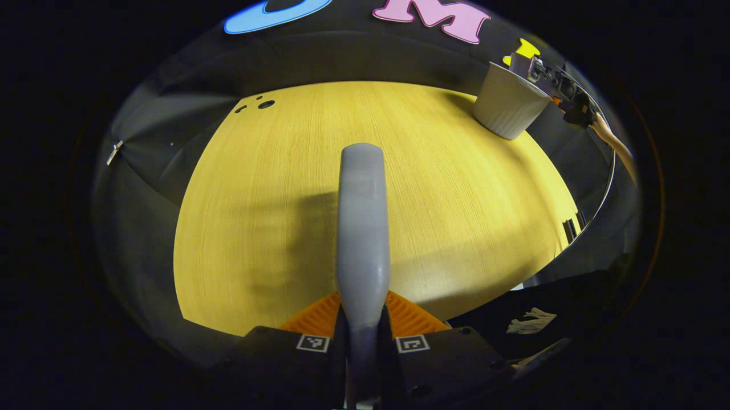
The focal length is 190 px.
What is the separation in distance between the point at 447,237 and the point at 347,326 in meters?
0.206

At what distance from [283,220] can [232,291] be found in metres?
0.148

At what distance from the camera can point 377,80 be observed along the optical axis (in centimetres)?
49.3

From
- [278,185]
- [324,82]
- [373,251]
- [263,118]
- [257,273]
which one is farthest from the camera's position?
[324,82]

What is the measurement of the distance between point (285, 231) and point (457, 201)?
271 mm

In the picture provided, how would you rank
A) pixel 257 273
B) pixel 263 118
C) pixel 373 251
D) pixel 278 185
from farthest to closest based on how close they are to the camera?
pixel 263 118
pixel 278 185
pixel 257 273
pixel 373 251

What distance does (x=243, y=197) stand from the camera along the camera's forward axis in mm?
259

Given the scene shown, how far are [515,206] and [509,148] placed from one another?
239mm

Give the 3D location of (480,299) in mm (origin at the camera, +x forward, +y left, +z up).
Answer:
(197, -171, -152)

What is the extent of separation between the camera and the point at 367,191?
0.122 meters

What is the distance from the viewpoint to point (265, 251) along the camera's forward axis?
221 mm

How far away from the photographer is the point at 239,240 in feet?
0.736

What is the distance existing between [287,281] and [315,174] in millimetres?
190

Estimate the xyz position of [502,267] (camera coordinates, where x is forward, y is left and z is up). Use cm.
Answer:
(22.0, -22.7, -11.0)

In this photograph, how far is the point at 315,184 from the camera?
276 mm

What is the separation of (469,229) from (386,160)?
194 millimetres

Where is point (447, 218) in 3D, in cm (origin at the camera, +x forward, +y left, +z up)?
(25.9, -12.9, -1.8)

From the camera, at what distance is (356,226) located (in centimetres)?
11.2

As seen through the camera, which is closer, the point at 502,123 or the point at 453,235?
the point at 453,235

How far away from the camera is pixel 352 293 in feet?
0.321

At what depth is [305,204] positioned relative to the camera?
258 millimetres

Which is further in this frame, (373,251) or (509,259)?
(509,259)

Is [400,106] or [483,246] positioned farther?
[400,106]
